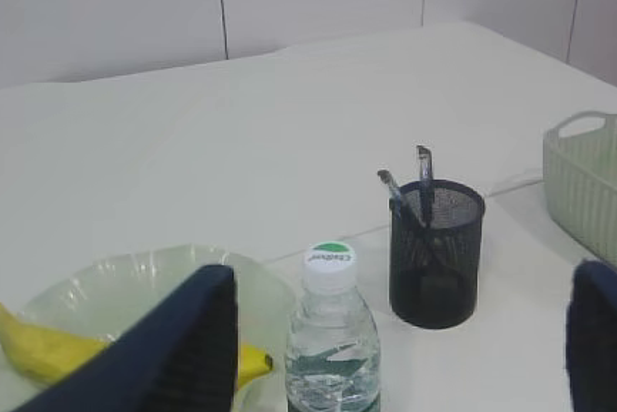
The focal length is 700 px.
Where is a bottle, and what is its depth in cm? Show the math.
Location: (334, 342)
Opposite edges: (285, 367), (378, 367)
Apparent size = 378 − 285 = 93 px
Actual size ≈ 5.6 cm
Depth = focal length × actual size ÷ apparent size = 700 × 5.6 ÷ 93 = 42.2 cm
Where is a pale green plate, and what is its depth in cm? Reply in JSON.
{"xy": [109, 294], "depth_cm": 59.5}
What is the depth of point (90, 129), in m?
0.968
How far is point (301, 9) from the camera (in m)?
1.283
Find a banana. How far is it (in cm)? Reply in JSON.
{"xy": [44, 354], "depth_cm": 50.5}
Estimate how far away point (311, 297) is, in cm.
40.4
